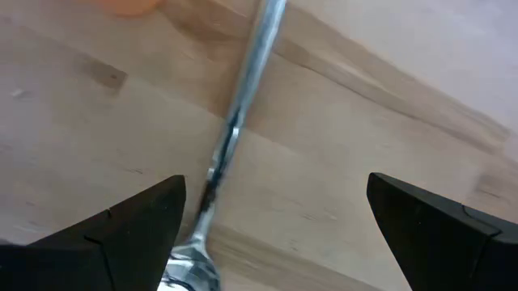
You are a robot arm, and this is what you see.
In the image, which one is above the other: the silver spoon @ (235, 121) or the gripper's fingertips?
the silver spoon @ (235, 121)
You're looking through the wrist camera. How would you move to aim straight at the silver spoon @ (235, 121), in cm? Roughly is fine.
left 2; up 2
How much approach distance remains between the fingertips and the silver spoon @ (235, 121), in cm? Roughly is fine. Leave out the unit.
2
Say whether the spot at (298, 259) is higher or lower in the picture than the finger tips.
lower
